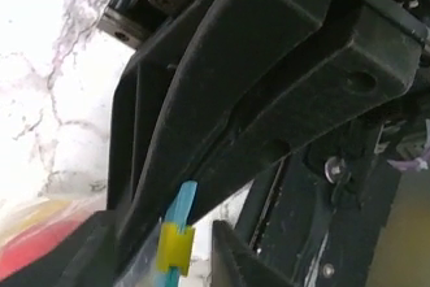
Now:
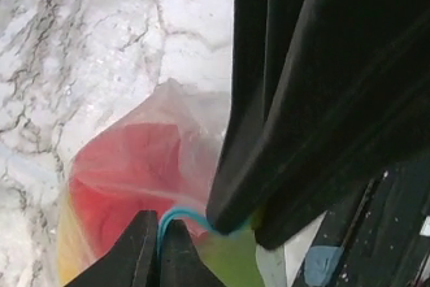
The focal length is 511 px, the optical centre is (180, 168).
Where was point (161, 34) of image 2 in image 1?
[55, 124]
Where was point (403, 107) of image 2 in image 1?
moved
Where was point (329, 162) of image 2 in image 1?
moved
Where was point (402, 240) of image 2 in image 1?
out of view
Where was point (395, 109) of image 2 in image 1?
moved
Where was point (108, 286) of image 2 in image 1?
on the gripper
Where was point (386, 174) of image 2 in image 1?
[259, 250]
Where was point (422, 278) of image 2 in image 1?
out of view
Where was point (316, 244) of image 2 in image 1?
out of view
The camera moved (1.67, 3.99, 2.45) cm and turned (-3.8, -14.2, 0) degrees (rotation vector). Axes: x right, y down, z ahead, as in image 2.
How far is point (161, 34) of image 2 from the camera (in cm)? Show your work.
Match in image 1: (55, 124)
Lens distortion: small
Corrected for the turn = (55, 124) rotated by (3.8, 14.2, 0) degrees = (184, 91)
Parallax in y = 91 - 34 = 57 px
Pixels from centre = 91 - 168 = -77 px
Depth = (focal length * move down - pixels from centre * move ahead) / parallax = (511 * 3.99 - (-77) * 2.45) / 57 = (2038.89 - (-188.65)) / 57 = 2227.54 / 57 = 39.1 cm
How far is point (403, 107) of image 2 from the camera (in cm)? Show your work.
Match in image 1: it moved, so can't triangulate
Depth by eye ≈ 8.6 cm
